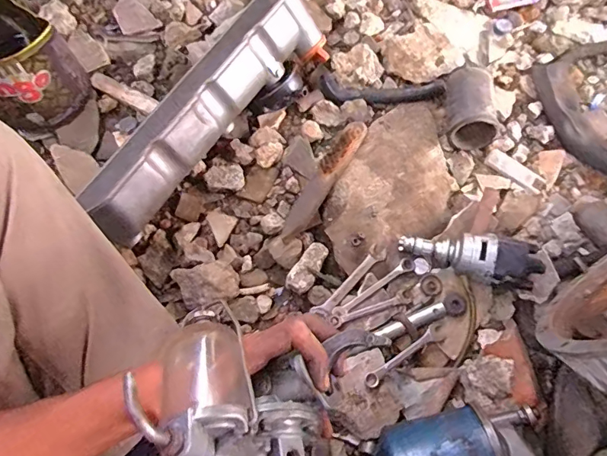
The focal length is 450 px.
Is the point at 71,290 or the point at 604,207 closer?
the point at 71,290

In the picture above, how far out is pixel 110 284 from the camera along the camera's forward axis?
0.44 metres

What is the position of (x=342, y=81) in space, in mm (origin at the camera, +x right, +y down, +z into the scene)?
(67, -253, 780)

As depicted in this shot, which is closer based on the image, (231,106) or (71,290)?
(71,290)

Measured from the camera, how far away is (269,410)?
28.9 cm

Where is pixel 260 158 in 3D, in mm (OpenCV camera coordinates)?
(-69, -112, 731)

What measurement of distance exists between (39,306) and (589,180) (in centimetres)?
81.3

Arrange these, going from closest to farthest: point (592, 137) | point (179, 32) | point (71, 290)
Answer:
point (71, 290)
point (592, 137)
point (179, 32)

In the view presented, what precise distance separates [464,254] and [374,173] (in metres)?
0.19

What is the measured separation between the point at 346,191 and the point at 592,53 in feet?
1.75

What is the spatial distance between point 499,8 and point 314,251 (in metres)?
0.59

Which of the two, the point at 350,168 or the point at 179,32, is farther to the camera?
the point at 179,32

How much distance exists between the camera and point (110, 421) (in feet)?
1.07

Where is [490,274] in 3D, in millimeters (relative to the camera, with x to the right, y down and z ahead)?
(261, 64, 633)

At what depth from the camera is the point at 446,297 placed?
25.99 inches

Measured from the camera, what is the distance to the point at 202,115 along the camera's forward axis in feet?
2.05

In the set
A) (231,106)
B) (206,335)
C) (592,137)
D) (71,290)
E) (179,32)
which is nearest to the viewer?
(206,335)

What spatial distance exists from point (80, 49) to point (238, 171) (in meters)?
0.36

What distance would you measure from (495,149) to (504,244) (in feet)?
0.65

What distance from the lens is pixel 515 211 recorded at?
721 millimetres

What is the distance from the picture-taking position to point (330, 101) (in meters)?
0.77

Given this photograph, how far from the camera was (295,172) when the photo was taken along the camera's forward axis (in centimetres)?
74.5

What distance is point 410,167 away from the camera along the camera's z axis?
2.385 ft
